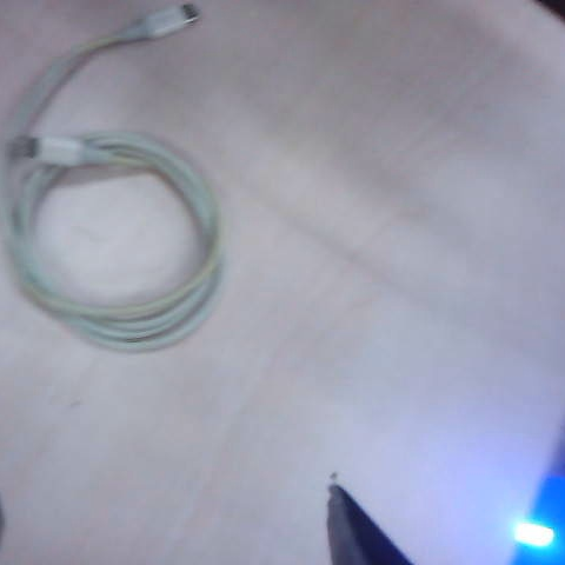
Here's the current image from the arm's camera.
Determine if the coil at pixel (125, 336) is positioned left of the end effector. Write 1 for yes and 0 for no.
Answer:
1
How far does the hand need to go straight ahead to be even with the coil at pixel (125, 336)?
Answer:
That'd be 9.7 cm.
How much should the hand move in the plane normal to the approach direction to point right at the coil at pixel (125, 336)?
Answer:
Go 2.4 cm to the left and 3.2 cm down.
